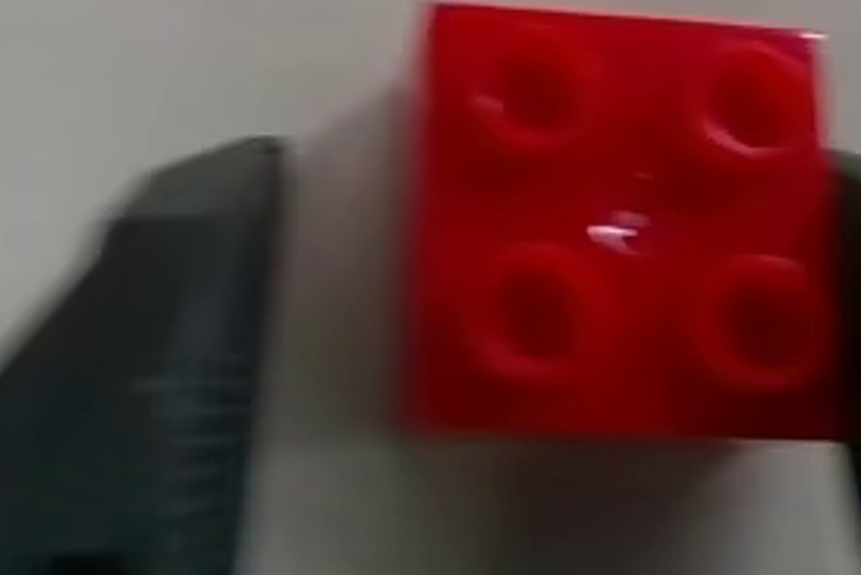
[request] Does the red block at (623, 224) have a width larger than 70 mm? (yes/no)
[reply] No
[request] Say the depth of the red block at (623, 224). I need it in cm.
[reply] The range from the camera to the red block at (623, 224) is 9.1 cm.
